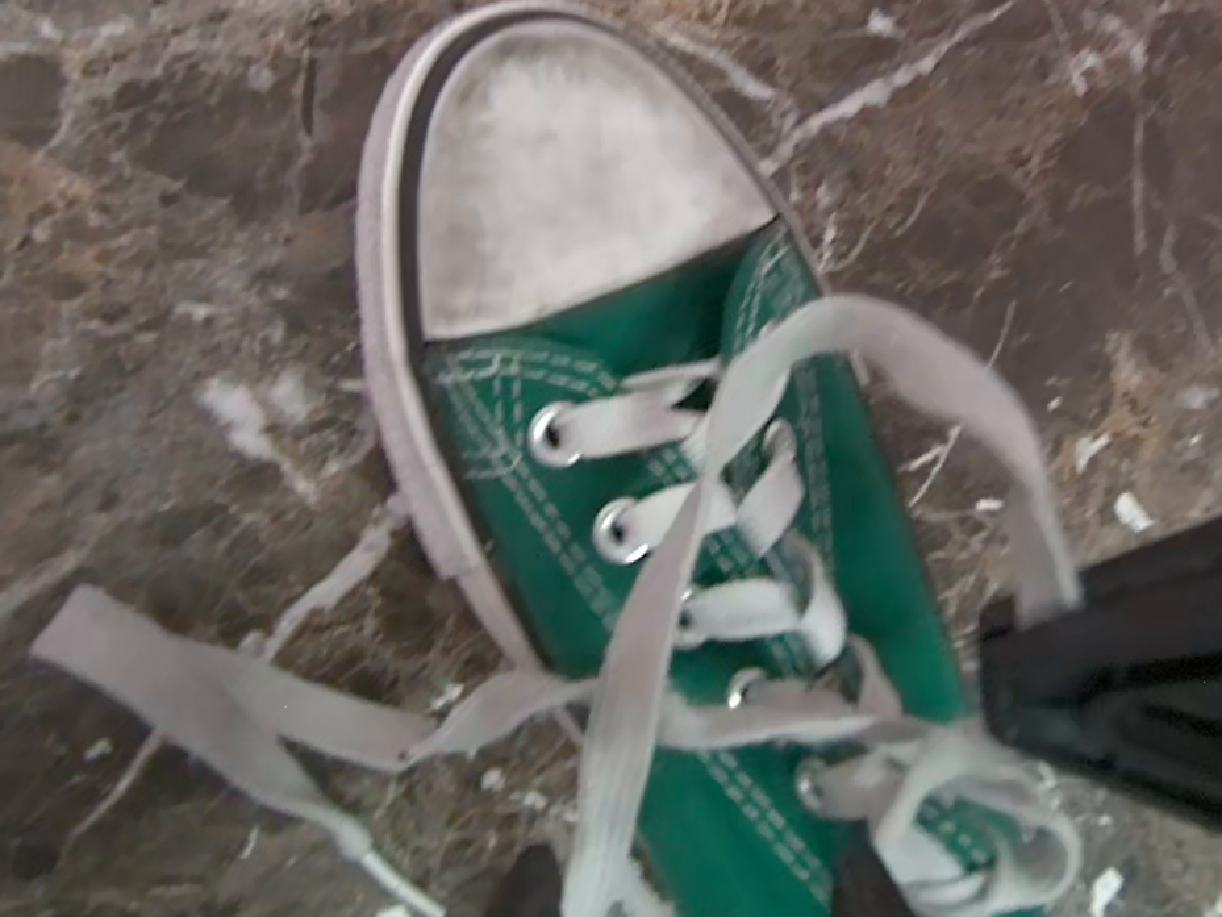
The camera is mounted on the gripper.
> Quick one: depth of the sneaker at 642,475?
The sneaker at 642,475 sits about 14.7 cm away.
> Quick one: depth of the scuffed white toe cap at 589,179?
The scuffed white toe cap at 589,179 sits about 15.2 cm away.
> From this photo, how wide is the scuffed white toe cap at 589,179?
Somewhere near 5.7 cm.
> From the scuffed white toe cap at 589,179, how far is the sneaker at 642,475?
roughly 4.8 cm
